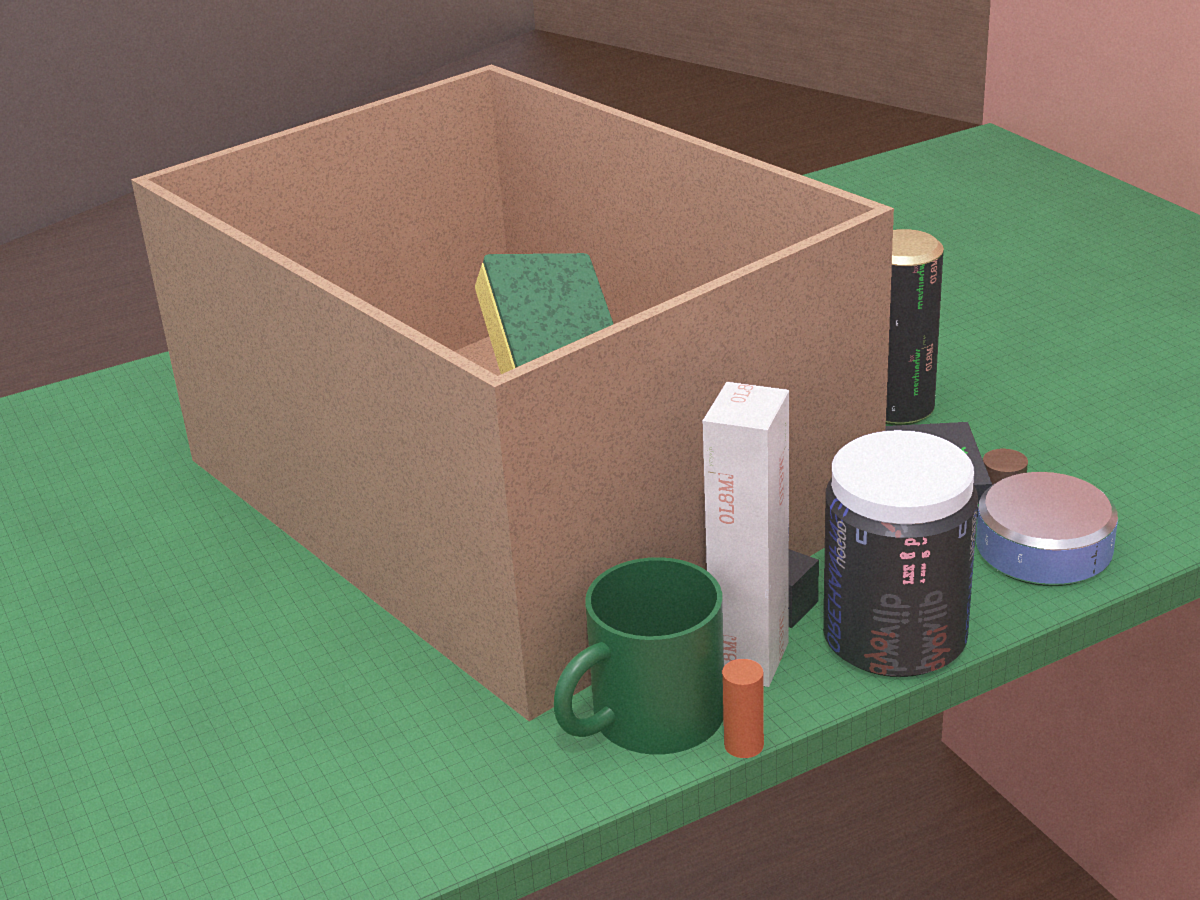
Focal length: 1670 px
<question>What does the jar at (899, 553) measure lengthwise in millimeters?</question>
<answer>141 mm.</answer>
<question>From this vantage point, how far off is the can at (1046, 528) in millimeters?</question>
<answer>1027 mm.</answer>
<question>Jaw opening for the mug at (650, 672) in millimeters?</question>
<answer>84 mm.</answer>
